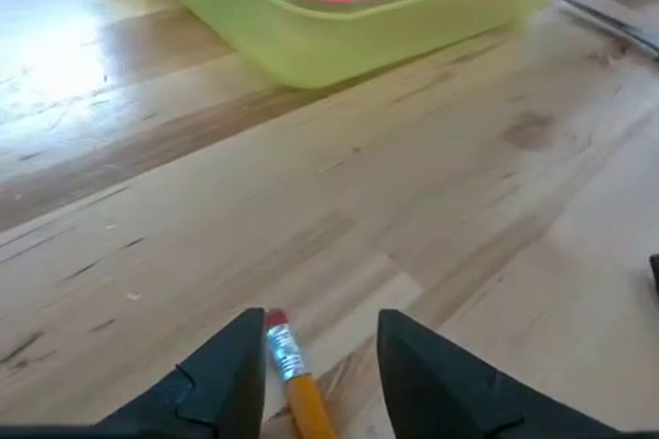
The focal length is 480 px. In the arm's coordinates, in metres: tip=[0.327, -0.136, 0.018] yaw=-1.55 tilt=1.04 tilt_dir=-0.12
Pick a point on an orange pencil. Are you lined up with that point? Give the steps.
Orange pencil: at (308, 411)
Going straight down, the gripper lands at: (303, 374)
Gap right in the image ≈ 0.001 m
Gap up in the image ≈ -0.010 m
Image right, in the arm's axes = (cos(yaw), sin(yaw)) = (cos(-1.55), sin(-1.55)) = (0.021, -1.000)
Image up, in the arm's axes = (-sin(yaw), cos(yaw)) = (1.000, 0.021)
Move = gap right * image right + gap up * image up = 0.001 * (0.021, -1.000) + (-0.010) * (1.000, 0.021) = (-0.010, -0.001) m
Goal = tip + move = (0.327, -0.136) + (-0.010, -0.001) = (0.317, -0.137) m
Length of the move = sqrt((-0.010)^2 + (-0.001)^2) = 0.010 m
Lined up (within 0.02 m)? 0.010 < 0.02, so yes
